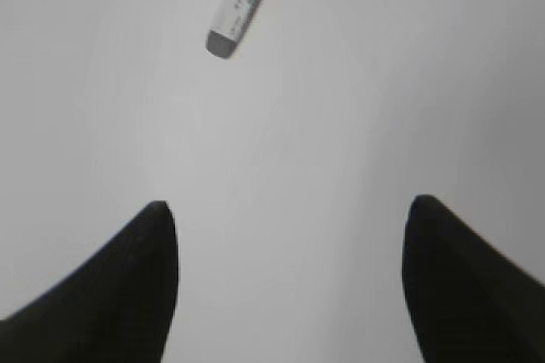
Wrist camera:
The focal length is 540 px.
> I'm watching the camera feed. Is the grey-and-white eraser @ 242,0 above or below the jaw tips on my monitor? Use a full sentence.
The grey-and-white eraser @ 242,0 appears above the jaw tips in the picture.
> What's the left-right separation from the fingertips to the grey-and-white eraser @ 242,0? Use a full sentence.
Taken left-right from the claw, the grey-and-white eraser @ 242,0 is located 2.4 cm left.
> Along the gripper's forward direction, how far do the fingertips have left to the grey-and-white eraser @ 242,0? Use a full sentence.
The along-axis distance from the fingertips to the grey-and-white eraser @ 242,0 works out to 21.4 cm.
